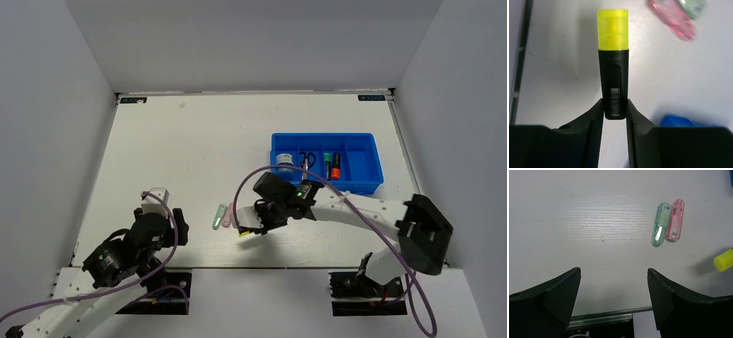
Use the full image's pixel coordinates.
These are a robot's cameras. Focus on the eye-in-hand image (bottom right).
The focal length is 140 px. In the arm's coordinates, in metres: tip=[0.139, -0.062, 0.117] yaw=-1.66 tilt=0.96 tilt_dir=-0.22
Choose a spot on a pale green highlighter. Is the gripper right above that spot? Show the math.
Pale green highlighter: at (660, 225)
Going straight down, the gripper lands at: (605, 267)
Offset right in the picture ≈ 0.104 m
Offset up in the picture ≈ 0.082 m
Picture right, in the arm's axes = (cos(yaw), sin(yaw)) = (cos(-1.66), sin(-1.66)) = (-0.089, -0.996)
Picture up, in the arm's axes = (-sin(yaw), cos(yaw)) = (0.996, -0.089)
Move = offset right × picture right + offset up × picture up = 0.104 × (-0.089, -0.996) + 0.082 × (0.996, -0.089) = (0.072, -0.111) m
New position = tip + move = (0.139, -0.062) + (0.072, -0.111) = (0.211, -0.173) m
Distance to move = √(0.072² + (-0.111)²) = 0.132 m
Lined up (within 0.02 m)? 0.132 ≥ 0.02, so no
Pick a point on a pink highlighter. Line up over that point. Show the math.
Pink highlighter: at (674, 220)
Going straight down, the gripper lands at: (605, 267)
Offset right in the picture ≈ 0.133 m
Offset up in the picture ≈ 0.091 m
Picture right, in the arm's axes = (cos(yaw), sin(yaw)) = (cos(-1.66), sin(-1.66)) = (-0.089, -0.996)
Picture up, in the arm's axes = (-sin(yaw), cos(yaw)) = (0.996, -0.089)
Move = offset right × picture right + offset up × picture up = 0.133 × (-0.089, -0.996) + 0.091 × (0.996, -0.089) = (0.079, -0.141) m
New position = tip + move = (0.139, -0.062) + (0.079, -0.141) = (0.218, -0.203) m
Distance to move = √(0.079² + (-0.141)²) = 0.162 m
Lined up before moving (within 0.02 m)? 0.162 ≥ 0.02, so no
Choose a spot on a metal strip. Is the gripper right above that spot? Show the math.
Metal strip: at (600, 318)
Going straight down, the gripper lands at: (605, 267)
Offset right in the picture ≈ -0.009 m
Offset up in the picture ≈ -0.094 m
Picture right, in the arm's axes = (cos(yaw), sin(yaw)) = (cos(-1.66), sin(-1.66)) = (-0.089, -0.996)
Picture up, in the arm's axes = (-sin(yaw), cos(yaw)) = (0.996, -0.089)
Move = offset right × picture right + offset up × picture up = -0.009 × (-0.089, -0.996) + (-0.094) × (0.996, -0.089) = (-0.093, 0.017) m
New position = tip + move = (0.139, -0.062) + (-0.093, 0.017) = (0.046, -0.045) m
Distance to move = √((-0.093)² + 0.017²) = 0.095 m
Lined up (within 0.02 m)? 0.095 ≥ 0.02, so no
